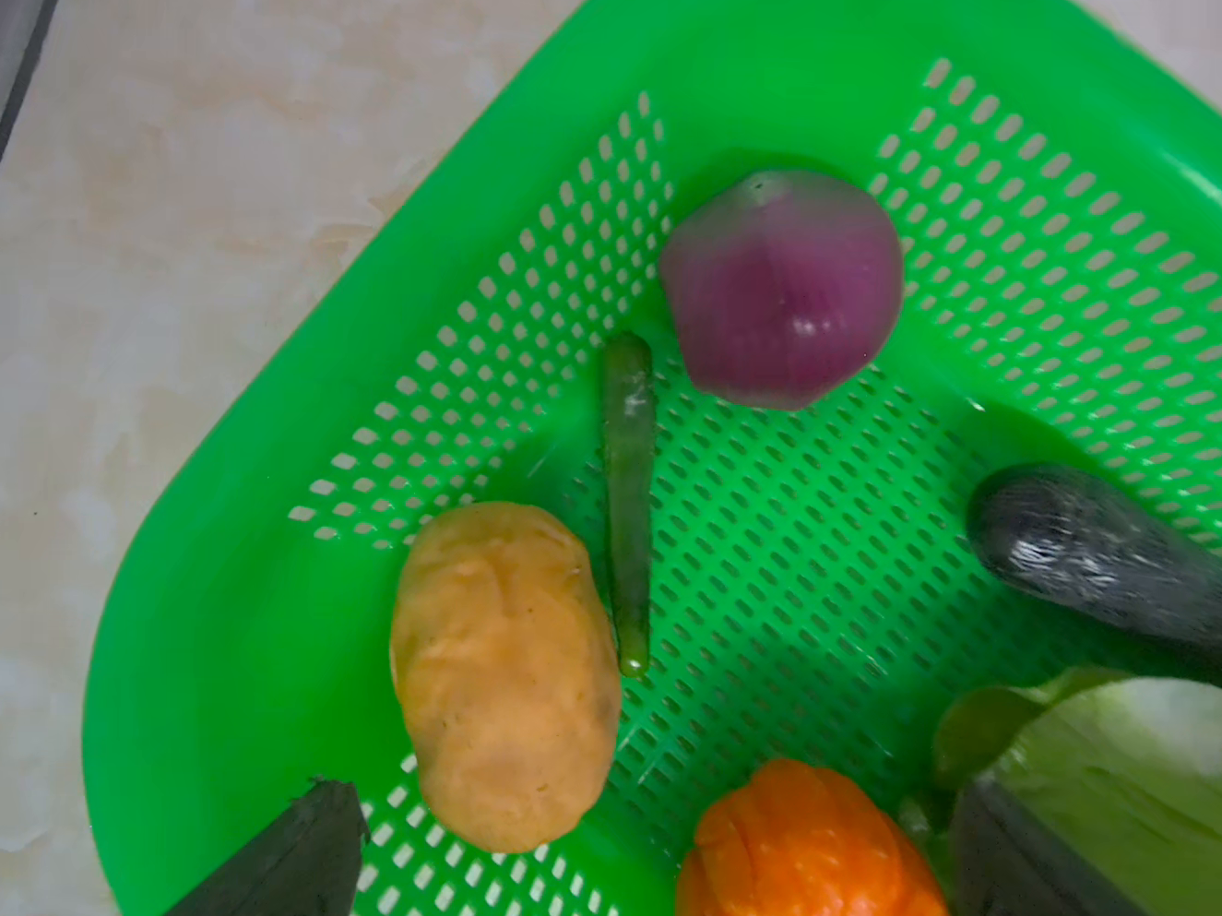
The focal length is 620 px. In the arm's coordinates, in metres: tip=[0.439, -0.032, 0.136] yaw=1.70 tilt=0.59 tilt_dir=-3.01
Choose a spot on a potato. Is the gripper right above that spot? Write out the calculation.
Potato: pixel (505, 674)
Spot straight below the gripper: (641, 675)
Error right in the picture ≈ -0.034 m
Error up in the picture ≈ 0.009 m
Picture right, in the arm's axes = (cos(yaw), sin(yaw)) = (cos(1.70), sin(1.70)) = (-0.129, 0.992)
Picture up, in the arm's axes = (-sin(yaw), cos(yaw)) = (-0.992, -0.129)
Move = error right × picture right + error up × picture up = -0.034 × (-0.129, 0.992) + 0.009 × (-0.992, -0.129) = (-0.005, -0.035) m
New position = tip + move = (0.439, -0.032) + (-0.005, -0.035) = (0.434, -0.067) m
Length of the move = √((-0.005)² + (-0.035)²) = 0.035 m
Lined up (within 0.02 m)? 0.035 ≥ 0.02, so no
